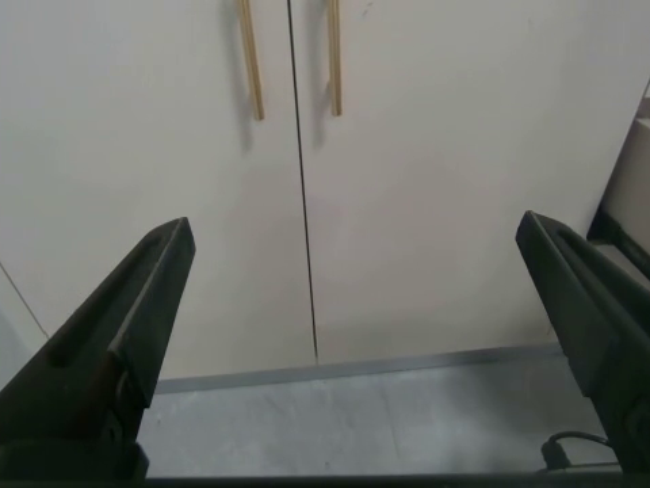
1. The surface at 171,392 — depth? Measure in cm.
81.5 centimeters
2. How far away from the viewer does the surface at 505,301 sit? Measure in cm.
68.8 centimeters
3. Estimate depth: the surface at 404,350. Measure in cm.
73.5 centimeters
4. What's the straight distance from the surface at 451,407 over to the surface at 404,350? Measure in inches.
6.2 inches
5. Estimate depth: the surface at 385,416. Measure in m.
0.778 meters
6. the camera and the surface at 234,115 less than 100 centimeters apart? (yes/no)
yes
